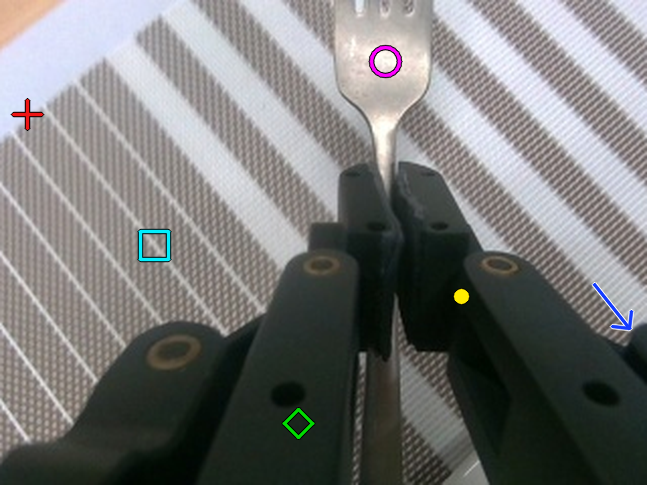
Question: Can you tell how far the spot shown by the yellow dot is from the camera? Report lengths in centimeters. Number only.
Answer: 7.8

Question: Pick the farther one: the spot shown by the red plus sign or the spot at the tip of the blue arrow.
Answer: spot shown by the red plus sign

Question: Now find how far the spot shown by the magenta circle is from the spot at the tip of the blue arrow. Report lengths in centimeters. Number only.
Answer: 10.5

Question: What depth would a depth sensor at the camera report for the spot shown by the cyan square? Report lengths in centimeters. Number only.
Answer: 13.8

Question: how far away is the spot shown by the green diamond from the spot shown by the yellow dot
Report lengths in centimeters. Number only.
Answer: 4.1

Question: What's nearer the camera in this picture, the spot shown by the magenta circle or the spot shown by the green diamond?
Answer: spot shown by the green diamond

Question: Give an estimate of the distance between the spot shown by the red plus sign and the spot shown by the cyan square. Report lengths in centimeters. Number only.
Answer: 6.1

